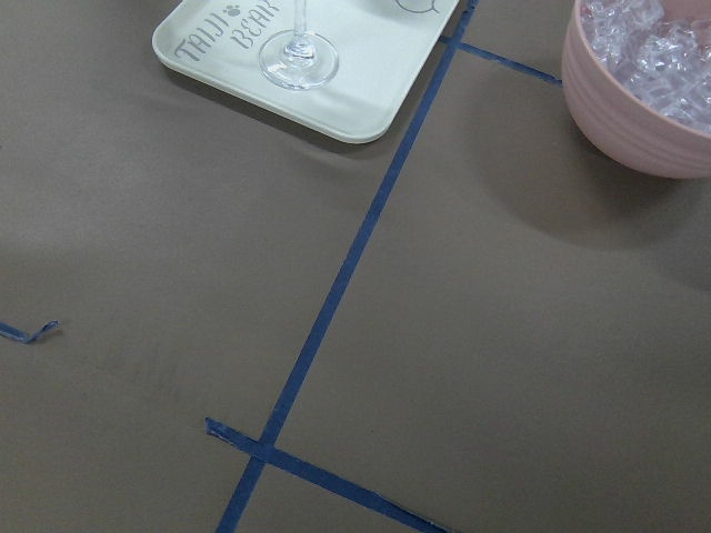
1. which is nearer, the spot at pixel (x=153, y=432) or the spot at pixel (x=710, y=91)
the spot at pixel (x=153, y=432)
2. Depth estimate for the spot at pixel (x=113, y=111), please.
423 mm
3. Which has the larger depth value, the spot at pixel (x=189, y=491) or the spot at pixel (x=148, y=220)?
the spot at pixel (x=148, y=220)
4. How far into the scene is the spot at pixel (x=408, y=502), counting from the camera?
317 mm
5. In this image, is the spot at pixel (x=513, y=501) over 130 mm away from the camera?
yes
